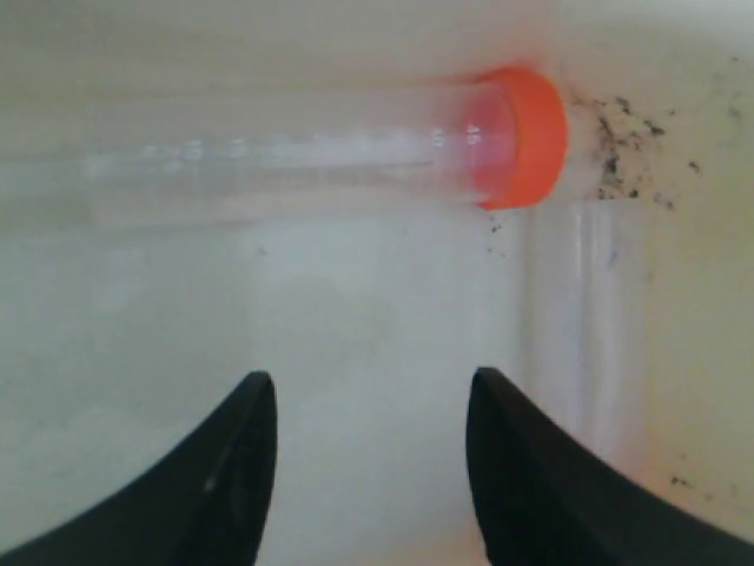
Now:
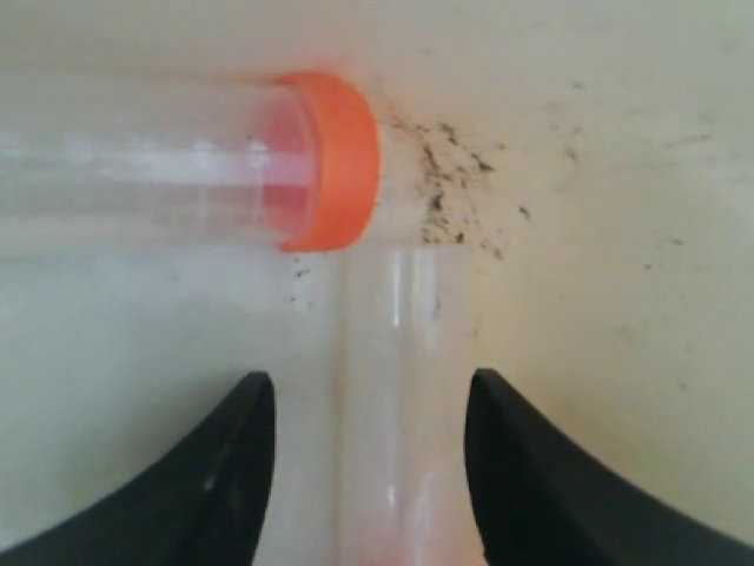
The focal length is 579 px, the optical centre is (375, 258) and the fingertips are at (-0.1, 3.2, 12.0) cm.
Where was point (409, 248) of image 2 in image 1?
[587, 207]
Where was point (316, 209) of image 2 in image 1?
[512, 174]
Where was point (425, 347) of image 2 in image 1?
[603, 293]
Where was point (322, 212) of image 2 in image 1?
[517, 177]
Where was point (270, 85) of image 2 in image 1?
[476, 82]
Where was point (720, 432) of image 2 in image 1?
out of view
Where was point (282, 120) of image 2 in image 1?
[485, 108]
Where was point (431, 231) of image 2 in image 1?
[607, 191]
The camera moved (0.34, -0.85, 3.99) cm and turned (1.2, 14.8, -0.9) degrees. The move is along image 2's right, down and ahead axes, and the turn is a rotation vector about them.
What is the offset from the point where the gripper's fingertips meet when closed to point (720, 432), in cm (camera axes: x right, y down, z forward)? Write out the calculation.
In image 1: out of view, so can't triangulate
Depth ≈ 10.1 cm
Right of the camera = (x - centre x) × depth / focal length = (720 - 375) × 10.1 / 579 = 6.0 cm
Down from the camera = (y - centre y) × depth / focal length = (432 - 258) × 10.1 / 579 = 3.0 cm
From the fingertips = (right, down, depth) - fingertips = (6.0, 3.0, 10.1) - (-0.1, 3.2, 12.0) = (6.1, -0.2, -1.9) cm
Is that point where the fingertips would close? no
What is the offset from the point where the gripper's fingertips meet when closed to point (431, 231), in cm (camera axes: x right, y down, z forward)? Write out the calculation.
In image 1: (607, 191)
Lens distortion: small
Without the rotation = (607, 191) rotated by (-1.2, -14.8, 0.9) degrees = (447, 210)
Disparity in y = 210 - 231 = -21 px
Pixels from centre = 210 - 258 = -48 px
Depth = (focal length × move down - pixels from centre × move ahead) / disparity = (579 × (-0.85) - (-48) × 3.99) / (-21) = (-492.15 - (-191.52)) / (-21) = -300.63 / (-21) = 14.3 cm
Right of the camera = (x - centre x) × depth / focal length = (431 - 375) × 14.3 / 579 = 1.4 cm
Down from the camera = (y - centre y) × depth / focal length = (231 - 258) × 14.3 / 579 = -0.7 cm
From the fingertips = (right, down, depth) - fingertips = (1.4, -0.7, 14.3) - (-0.1, 3.2, 12.0) = (1.5, -3.9, 2.3) cm
Is that point where the fingertips would close? no
